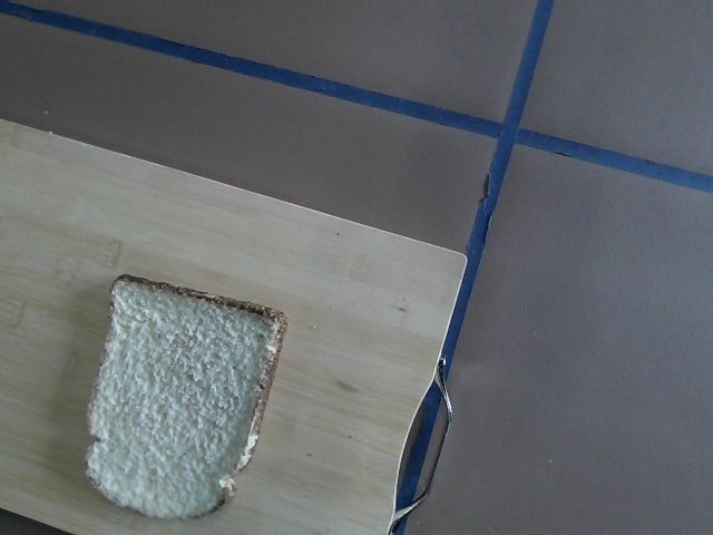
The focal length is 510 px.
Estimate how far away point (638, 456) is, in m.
0.321
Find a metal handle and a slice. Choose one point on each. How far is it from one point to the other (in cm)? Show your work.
Metal handle: at (439, 379), depth ≈ 32.9 cm
Slice: at (186, 370), depth ≈ 32.7 cm
Difference across the image ≈ 16.1 cm
Depth difference = 32.9 - 32.7 = 0.2 cm
Distance = sqrt(difference across the image^2 + depth difference^2) = sqrt(16.1^2 + 0.2^2) = 16.1 cm
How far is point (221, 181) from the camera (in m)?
0.349
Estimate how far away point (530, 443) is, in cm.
32.5
